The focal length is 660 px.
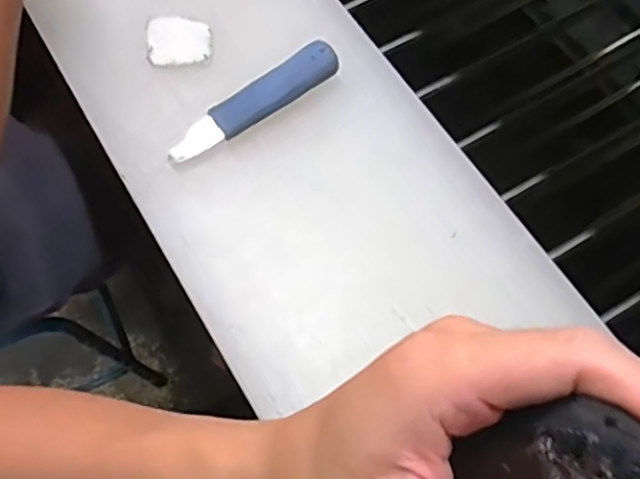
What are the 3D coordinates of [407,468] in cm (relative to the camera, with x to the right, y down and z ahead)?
(2.6, 7.0, 19.8)

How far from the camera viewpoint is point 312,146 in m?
0.533

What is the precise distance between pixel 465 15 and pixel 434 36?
36mm

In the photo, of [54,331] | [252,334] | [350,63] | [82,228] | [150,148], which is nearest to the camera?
[252,334]

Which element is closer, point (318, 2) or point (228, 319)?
point (228, 319)

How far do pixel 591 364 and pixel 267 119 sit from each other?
1.309 feet

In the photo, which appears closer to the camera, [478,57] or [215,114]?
[215,114]

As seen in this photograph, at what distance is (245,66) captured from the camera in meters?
0.548

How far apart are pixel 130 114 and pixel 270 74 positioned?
0.382 ft

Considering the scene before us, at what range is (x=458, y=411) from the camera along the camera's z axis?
0.192m

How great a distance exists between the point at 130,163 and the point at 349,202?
17.4 centimetres

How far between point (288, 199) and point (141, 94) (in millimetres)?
151

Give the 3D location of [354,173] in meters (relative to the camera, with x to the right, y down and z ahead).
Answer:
(0.027, -0.053, 0.527)

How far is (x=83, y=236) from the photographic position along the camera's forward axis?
0.723 metres

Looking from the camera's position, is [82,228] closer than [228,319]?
No

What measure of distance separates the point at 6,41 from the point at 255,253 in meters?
0.233

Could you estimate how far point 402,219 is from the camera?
51.5cm

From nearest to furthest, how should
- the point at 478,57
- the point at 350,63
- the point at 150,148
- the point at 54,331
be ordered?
the point at 150,148 → the point at 350,63 → the point at 478,57 → the point at 54,331

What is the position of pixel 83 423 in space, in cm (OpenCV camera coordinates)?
(-12.0, 9.3, 32.8)

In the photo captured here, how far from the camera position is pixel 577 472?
0.173 metres

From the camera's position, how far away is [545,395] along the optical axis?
0.185 m

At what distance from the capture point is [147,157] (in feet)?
1.682

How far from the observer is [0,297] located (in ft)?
2.137
